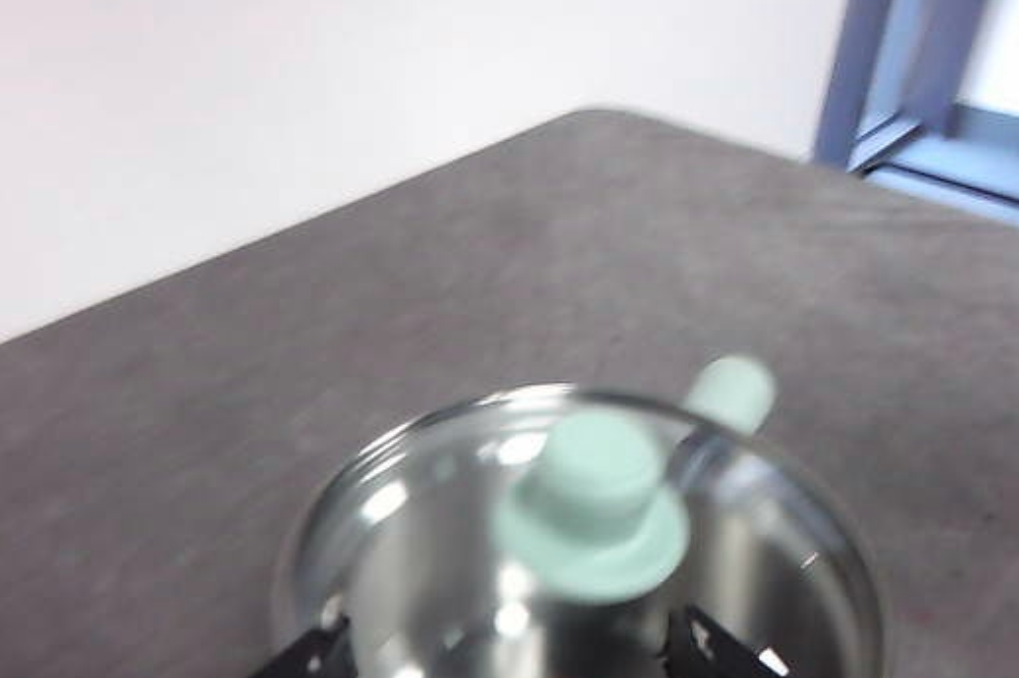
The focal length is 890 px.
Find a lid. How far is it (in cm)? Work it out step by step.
Pixel: (510, 547)
Endpoints: (273, 620), (881, 634)
Size in pixels = √((881 − 273)² + (634 − 620)²) = 608 px
Actual size ≈ 15.6 cm
Depth = focal length × actual size / size in pixels = 890 × 15.6 / 608 = 22.8 cm
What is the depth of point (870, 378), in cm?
56.8
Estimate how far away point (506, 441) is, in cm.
28.1
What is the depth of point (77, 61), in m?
0.543
